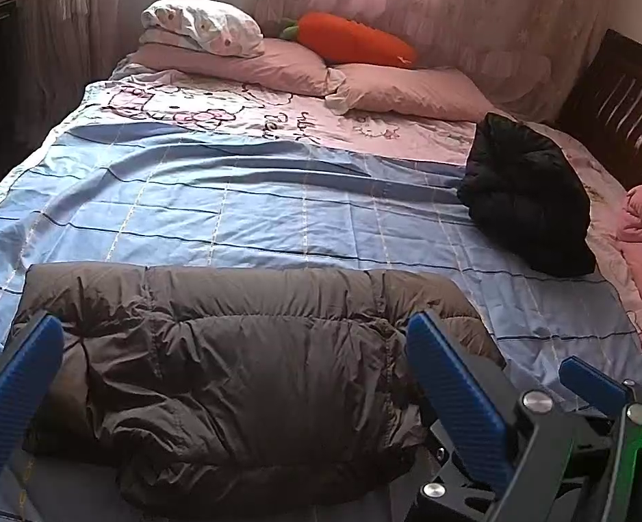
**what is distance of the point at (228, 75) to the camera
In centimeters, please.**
142.6

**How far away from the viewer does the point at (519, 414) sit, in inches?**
3.2

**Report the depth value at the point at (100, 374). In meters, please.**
0.399

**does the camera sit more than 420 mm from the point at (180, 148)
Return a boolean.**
true

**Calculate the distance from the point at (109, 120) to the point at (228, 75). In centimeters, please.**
55.0

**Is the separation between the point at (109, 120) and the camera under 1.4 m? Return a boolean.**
true

